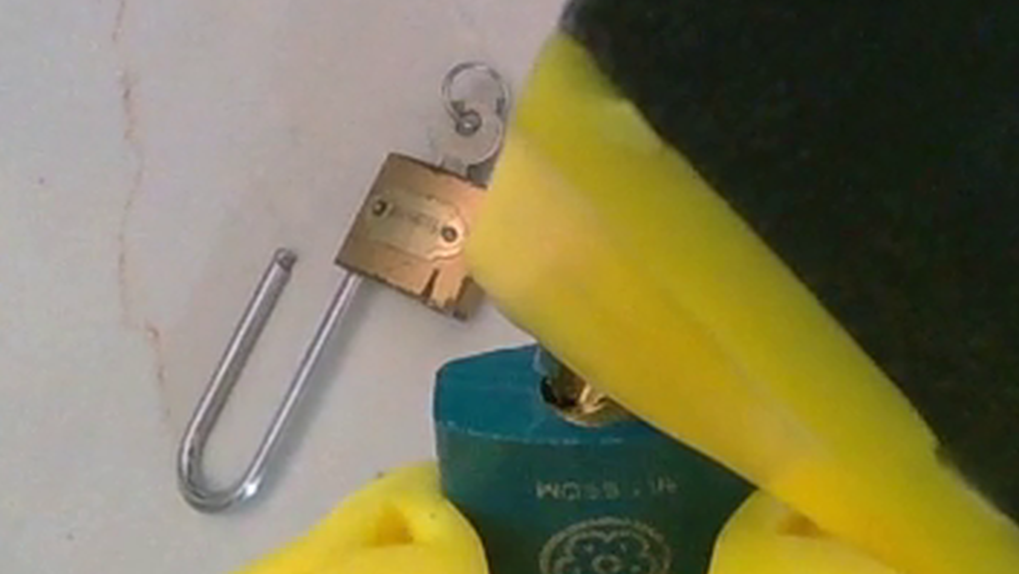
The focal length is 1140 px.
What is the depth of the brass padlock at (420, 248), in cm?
21.9
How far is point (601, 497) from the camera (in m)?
0.081
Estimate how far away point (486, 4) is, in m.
0.254
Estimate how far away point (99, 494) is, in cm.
23.4
